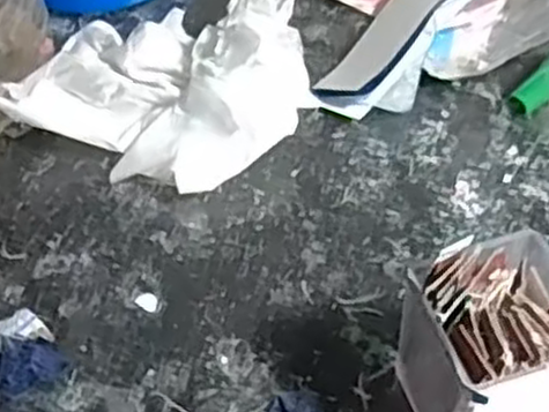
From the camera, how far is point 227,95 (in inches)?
10.38

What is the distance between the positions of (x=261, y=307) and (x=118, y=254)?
0.159 ft

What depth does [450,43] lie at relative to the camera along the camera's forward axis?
0.319 m

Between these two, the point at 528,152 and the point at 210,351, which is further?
the point at 528,152

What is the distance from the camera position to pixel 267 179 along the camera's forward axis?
28.2 centimetres

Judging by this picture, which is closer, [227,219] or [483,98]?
[227,219]

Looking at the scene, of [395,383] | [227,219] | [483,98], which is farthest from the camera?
[483,98]

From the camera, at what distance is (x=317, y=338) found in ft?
0.808

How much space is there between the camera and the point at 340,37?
324mm

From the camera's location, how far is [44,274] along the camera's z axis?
0.853ft

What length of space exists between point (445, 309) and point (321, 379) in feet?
0.188

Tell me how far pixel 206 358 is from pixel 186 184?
0.186ft

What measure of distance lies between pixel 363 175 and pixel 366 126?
0.072ft

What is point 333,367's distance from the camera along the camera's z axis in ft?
0.788

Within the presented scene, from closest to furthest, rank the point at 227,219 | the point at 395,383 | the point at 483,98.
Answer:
the point at 395,383, the point at 227,219, the point at 483,98

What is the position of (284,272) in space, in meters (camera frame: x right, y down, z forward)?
(0.003, 0.020, 0.260)

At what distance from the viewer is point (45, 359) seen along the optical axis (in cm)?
23.7

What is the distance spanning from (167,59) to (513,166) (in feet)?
0.400

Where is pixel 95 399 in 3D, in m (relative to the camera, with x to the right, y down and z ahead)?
(-0.049, 0.053, 0.235)

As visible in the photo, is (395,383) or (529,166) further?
(529,166)

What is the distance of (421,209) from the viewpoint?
274 mm

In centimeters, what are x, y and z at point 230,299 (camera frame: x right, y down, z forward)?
(-1.3, 2.8, 25.4)

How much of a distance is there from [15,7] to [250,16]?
0.257ft
